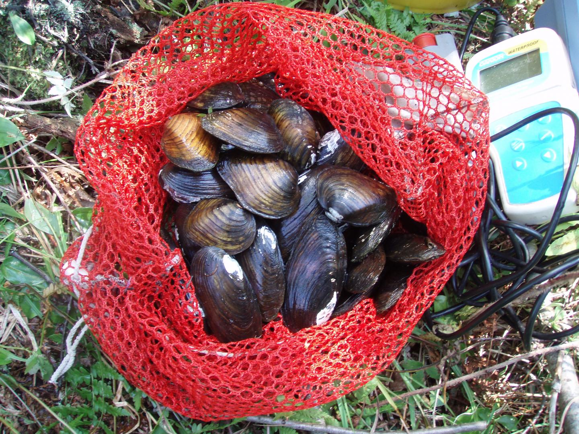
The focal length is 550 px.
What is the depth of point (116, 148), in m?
0.513
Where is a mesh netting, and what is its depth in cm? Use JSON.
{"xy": [368, 115], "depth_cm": 50.7}
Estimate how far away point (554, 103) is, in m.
0.536
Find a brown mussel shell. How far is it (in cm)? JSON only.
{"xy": [314, 275], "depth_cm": 50.2}
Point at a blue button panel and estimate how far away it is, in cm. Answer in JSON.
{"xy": [531, 156], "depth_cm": 53.9}
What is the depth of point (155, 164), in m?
0.541
